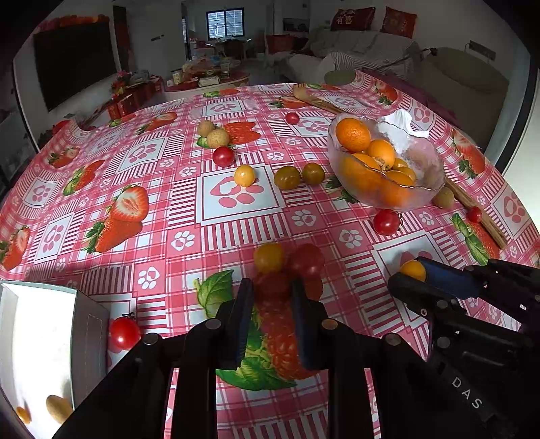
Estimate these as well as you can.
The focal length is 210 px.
- the yellow tomato at (268, 258) physical width: 19 mm
- distance between the red cherry tomato at (272, 285) and the yellow tomato at (268, 258): 17 mm
